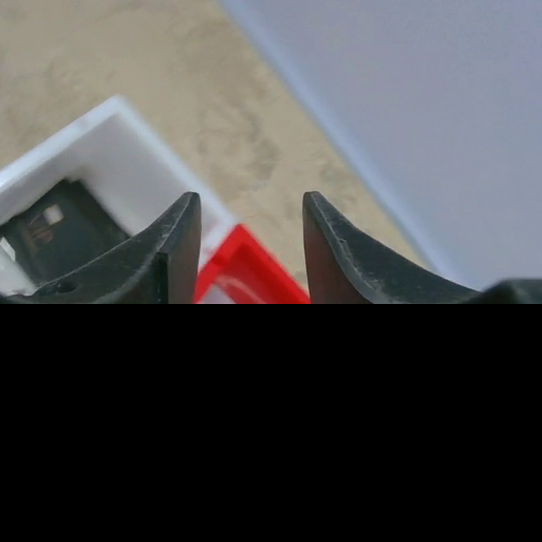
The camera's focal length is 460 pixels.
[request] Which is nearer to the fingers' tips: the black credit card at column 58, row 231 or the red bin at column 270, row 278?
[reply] the red bin
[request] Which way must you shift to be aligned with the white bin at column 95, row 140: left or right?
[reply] left
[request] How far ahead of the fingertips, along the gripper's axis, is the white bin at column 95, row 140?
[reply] 11.9 centimeters
